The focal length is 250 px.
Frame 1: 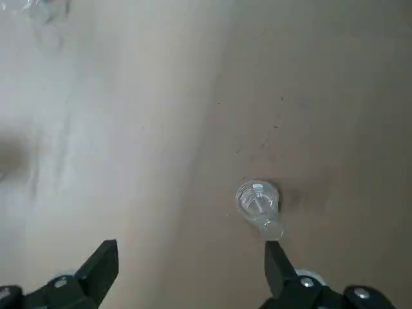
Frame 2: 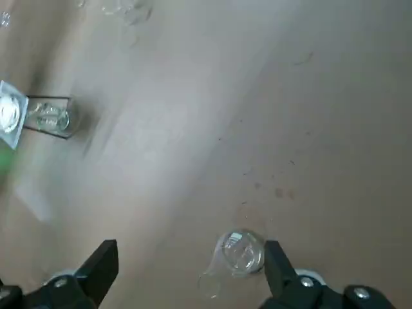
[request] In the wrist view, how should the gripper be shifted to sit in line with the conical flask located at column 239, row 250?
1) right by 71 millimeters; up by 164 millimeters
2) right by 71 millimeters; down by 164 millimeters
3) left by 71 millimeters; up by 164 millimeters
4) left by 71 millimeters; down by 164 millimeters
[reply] 2
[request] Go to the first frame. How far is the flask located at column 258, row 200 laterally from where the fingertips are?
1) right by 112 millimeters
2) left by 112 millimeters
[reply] 1
